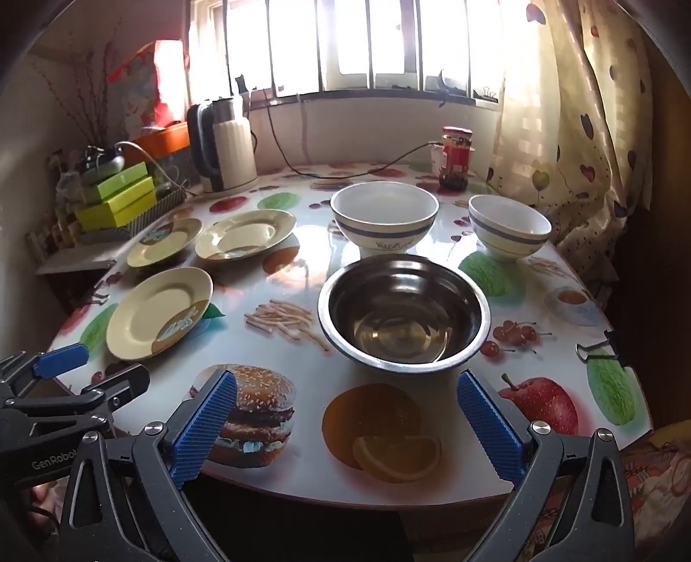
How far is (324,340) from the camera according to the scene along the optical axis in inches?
8.54

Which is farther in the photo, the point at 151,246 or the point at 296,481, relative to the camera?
the point at 151,246

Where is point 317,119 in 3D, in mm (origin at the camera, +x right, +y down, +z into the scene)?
(-79, -492, 631)

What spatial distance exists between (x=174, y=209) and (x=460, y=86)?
0.877 m

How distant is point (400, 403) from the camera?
16.9cm

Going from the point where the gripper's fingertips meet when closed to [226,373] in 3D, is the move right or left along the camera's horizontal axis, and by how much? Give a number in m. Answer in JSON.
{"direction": "left", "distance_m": 0.051}

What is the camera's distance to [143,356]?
7.37 inches

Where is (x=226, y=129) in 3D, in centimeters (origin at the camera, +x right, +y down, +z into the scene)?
(-25.8, -35.8, 45.6)

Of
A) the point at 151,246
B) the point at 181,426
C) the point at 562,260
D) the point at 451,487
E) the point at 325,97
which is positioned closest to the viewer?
the point at 181,426

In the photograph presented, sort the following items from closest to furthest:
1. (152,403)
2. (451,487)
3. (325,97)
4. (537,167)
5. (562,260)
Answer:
(451,487) < (152,403) < (562,260) < (537,167) < (325,97)

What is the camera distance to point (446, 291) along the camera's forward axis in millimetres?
215

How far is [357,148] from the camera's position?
0.676 m

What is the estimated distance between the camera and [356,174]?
60.4 centimetres

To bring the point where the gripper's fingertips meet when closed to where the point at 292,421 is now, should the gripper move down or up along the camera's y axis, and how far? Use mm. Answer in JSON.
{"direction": "down", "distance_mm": 49}

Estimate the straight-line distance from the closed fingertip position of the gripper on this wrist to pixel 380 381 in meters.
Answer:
0.066

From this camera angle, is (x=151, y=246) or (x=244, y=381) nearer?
(x=244, y=381)

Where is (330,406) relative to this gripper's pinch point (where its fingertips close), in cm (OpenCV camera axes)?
(-1.1, 4.0, 4.2)

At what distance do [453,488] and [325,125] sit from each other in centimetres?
79.8

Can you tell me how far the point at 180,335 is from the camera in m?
0.209

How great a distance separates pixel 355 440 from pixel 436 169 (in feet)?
1.982

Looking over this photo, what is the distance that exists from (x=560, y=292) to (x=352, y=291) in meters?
0.251

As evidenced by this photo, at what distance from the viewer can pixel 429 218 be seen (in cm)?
23.1

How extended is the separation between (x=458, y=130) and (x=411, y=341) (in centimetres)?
45.2

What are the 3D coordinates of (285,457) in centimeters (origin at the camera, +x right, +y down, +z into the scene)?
(-3.7, 10.3, 14.2)

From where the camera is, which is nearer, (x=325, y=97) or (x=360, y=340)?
(x=360, y=340)

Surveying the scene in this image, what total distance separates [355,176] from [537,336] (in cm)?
51.6

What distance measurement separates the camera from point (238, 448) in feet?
0.477
